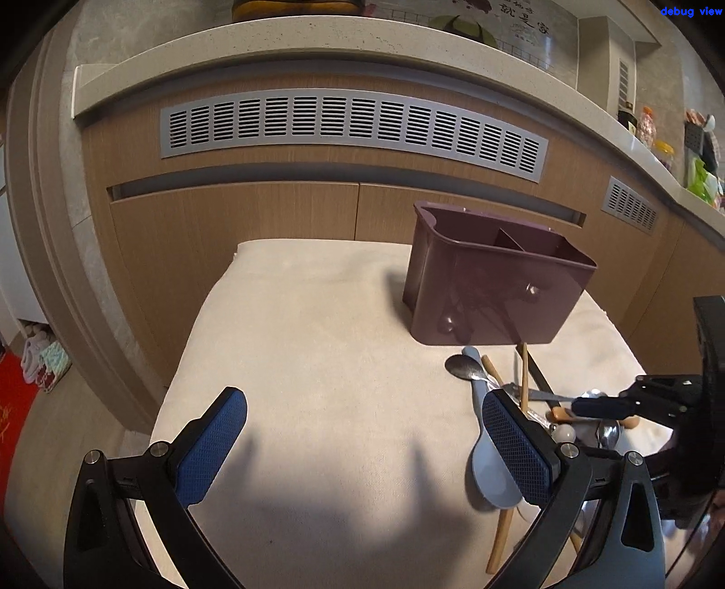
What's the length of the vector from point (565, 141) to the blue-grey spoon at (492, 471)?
48.7 centimeters.

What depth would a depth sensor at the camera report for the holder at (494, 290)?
21.1 centimeters.

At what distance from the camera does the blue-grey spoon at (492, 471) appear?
14.6 centimeters.

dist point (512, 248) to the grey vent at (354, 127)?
24.5 centimeters.

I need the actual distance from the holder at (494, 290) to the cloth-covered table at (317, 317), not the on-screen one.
16.2 centimeters.

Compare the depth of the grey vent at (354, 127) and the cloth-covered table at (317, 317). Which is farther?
The grey vent.

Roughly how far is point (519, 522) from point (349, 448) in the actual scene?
13.1 centimeters.

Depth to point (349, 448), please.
16.6 centimeters.

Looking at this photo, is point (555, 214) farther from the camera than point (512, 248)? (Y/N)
Y.

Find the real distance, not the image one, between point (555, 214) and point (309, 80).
45.9 centimeters.

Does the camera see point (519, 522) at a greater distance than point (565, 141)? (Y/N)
N.

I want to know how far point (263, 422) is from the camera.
17.3 centimeters.

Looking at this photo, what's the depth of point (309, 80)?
26.2 centimeters.

